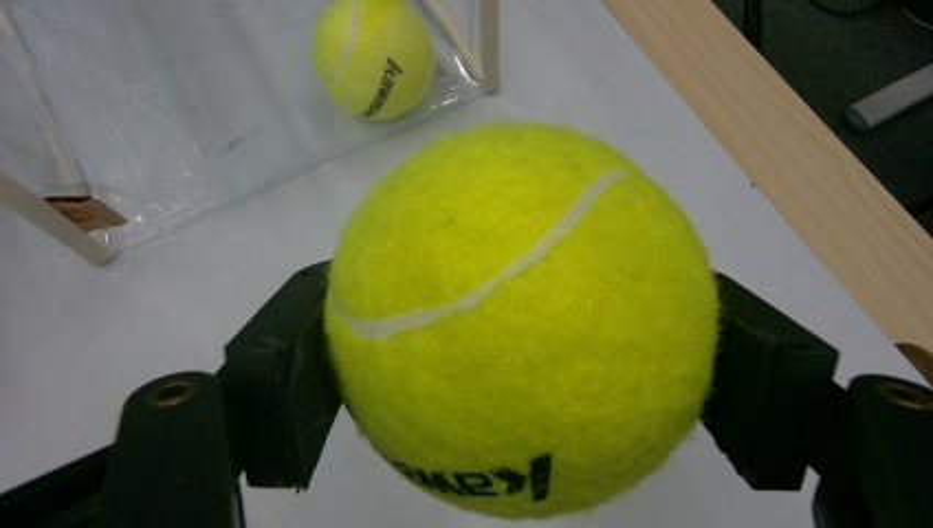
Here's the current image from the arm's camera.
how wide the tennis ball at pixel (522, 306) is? 0.059 m.
